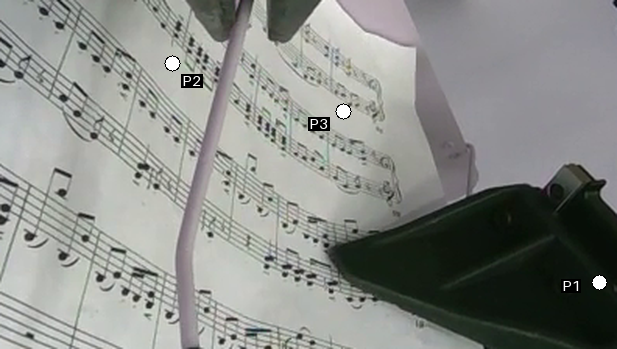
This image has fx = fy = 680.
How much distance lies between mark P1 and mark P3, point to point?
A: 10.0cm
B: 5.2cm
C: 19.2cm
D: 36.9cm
A
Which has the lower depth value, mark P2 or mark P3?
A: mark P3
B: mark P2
B
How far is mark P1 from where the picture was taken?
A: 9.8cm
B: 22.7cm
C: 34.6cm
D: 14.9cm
B
